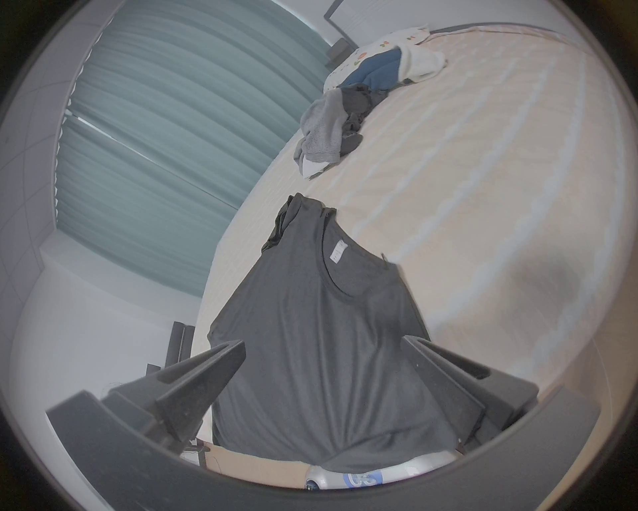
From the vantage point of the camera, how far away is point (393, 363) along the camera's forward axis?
13.1cm

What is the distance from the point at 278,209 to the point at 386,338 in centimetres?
48.6

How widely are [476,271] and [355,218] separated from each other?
0.572 ft

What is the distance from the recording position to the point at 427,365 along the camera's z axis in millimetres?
64

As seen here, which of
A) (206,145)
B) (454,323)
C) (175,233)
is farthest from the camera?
(175,233)

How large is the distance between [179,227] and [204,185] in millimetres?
614

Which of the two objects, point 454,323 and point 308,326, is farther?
point 308,326

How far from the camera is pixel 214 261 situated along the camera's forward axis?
126.9 centimetres

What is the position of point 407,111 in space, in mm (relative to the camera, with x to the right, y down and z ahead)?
(178, -289, 260)

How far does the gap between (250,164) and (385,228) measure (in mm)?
1635

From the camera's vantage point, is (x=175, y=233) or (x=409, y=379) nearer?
(x=409, y=379)

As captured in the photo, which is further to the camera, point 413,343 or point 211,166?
point 211,166

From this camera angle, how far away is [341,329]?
0.614 feet

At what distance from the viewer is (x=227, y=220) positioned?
5.675ft

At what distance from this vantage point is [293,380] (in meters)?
0.204

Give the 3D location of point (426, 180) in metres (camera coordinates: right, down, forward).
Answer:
(0.134, -0.093, 0.183)

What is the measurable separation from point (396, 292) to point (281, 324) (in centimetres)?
19.8

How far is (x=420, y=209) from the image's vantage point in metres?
0.177

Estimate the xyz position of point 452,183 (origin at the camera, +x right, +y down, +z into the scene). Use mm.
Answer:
(150, -80, 155)

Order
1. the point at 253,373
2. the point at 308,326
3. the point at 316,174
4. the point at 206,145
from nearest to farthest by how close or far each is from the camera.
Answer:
the point at 308,326 < the point at 253,373 < the point at 316,174 < the point at 206,145

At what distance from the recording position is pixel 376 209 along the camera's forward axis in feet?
0.751

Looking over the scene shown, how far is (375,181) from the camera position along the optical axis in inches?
9.88

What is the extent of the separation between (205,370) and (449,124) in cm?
36.2
